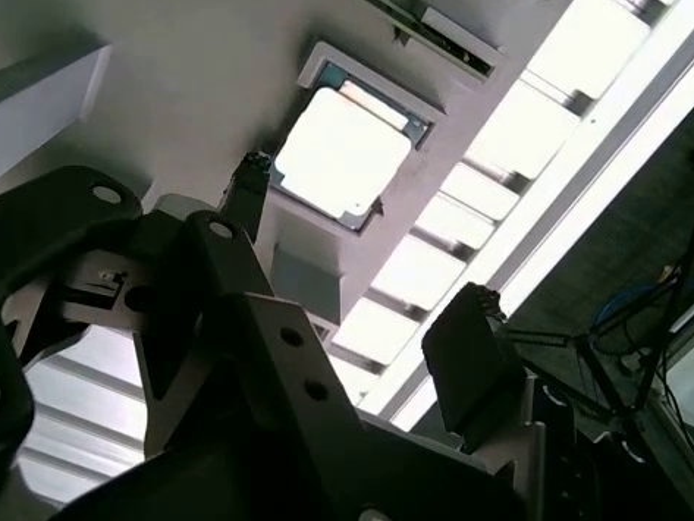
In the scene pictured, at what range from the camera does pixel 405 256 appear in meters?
0.278

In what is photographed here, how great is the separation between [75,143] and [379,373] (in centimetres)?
18.7

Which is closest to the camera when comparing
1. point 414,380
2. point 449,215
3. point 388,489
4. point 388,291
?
point 388,489

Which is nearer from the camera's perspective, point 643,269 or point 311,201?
point 311,201

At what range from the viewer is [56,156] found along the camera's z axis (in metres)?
0.242

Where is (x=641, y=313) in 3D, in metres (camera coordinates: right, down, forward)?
(0.622, 0.113, 1.250)

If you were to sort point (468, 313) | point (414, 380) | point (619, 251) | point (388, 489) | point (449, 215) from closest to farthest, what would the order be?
point (388, 489), point (468, 313), point (449, 215), point (414, 380), point (619, 251)

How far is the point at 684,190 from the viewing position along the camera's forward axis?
1.189m

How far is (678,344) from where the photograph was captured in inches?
48.65

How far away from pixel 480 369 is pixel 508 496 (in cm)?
4.7

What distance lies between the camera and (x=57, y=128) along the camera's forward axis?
21.0 cm

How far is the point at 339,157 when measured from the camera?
0.229 metres

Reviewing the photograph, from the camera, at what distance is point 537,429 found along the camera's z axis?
0.101 m

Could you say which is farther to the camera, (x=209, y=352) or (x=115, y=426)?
(x=115, y=426)

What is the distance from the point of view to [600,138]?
25.2cm

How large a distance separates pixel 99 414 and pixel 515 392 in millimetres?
274

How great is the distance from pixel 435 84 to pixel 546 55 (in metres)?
0.045

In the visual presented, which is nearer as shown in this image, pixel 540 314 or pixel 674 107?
pixel 674 107

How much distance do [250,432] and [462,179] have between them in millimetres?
202

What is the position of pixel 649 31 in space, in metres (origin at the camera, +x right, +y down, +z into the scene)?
(0.116, -0.088, 0.231)

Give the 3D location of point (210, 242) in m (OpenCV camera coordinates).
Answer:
(-0.025, -0.003, 0.105)

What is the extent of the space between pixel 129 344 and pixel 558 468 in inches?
10.05

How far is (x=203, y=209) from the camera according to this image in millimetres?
123
